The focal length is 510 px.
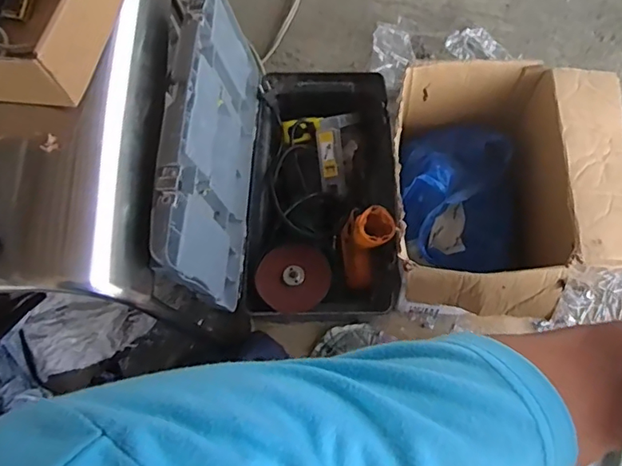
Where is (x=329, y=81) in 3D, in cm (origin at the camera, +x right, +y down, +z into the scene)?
(3.2, -25.8, 86.4)

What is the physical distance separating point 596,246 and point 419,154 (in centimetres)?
31.3

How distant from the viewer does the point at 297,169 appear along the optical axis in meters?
0.825

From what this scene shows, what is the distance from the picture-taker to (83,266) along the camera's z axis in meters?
0.525

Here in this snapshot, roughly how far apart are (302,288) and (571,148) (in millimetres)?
414

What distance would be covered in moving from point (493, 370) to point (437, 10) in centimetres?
105.8

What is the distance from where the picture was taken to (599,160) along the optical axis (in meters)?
0.651

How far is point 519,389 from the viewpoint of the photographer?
0.695 ft

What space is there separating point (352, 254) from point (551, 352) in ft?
1.788

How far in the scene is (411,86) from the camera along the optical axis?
77.9 centimetres

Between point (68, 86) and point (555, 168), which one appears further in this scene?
point (555, 168)

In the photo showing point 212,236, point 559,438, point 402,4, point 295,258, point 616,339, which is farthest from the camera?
point 402,4

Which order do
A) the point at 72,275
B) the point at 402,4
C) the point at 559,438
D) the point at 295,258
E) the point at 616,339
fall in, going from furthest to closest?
the point at 402,4 > the point at 295,258 > the point at 72,275 > the point at 616,339 > the point at 559,438

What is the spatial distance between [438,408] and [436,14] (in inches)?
42.07

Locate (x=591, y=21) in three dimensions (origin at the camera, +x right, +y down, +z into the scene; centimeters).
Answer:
(60.3, -45.6, 103.2)

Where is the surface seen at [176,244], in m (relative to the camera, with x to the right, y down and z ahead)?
(-0.138, 0.011, 0.552)

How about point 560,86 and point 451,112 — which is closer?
point 560,86

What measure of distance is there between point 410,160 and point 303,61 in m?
0.373

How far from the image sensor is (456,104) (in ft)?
2.629

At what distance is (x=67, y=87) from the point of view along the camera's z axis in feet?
1.685

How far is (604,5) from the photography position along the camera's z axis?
104.5 centimetres

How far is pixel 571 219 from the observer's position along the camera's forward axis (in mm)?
617
